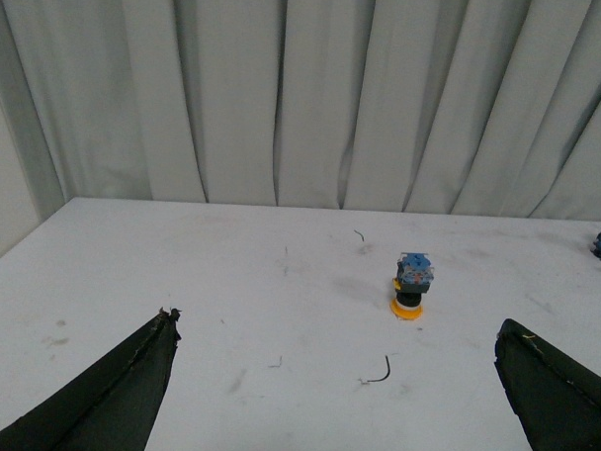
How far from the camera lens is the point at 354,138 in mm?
617

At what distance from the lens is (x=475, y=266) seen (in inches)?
22.53

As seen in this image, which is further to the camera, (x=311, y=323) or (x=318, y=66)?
(x=318, y=66)

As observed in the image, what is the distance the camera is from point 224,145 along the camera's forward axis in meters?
0.624

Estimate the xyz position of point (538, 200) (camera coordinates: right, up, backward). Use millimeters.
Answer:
(409, 43, -677)

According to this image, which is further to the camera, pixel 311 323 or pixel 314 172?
pixel 314 172

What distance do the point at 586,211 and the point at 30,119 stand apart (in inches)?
36.64

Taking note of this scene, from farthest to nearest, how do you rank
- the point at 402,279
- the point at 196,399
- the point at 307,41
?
the point at 307,41 > the point at 402,279 > the point at 196,399

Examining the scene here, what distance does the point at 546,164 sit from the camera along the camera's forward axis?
2.079 ft

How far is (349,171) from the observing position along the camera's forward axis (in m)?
0.656

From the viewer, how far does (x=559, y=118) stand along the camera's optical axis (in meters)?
0.584

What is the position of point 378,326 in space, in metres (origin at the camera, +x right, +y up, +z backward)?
(0.090, -0.118, -0.458)

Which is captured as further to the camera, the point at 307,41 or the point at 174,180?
the point at 174,180

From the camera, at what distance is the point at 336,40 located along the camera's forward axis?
1.719ft

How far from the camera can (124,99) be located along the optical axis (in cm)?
59.2

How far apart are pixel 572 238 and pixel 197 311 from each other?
0.613m

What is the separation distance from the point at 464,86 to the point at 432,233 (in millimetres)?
228

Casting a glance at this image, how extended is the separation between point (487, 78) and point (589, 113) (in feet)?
0.568

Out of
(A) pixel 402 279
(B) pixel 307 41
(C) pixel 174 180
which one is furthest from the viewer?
(C) pixel 174 180

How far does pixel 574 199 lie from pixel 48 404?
80.1cm

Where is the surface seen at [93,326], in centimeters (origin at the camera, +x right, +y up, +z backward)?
(-23.4, -11.4, -43.7)

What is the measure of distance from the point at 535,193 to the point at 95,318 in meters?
0.692

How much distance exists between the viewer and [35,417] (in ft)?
0.205
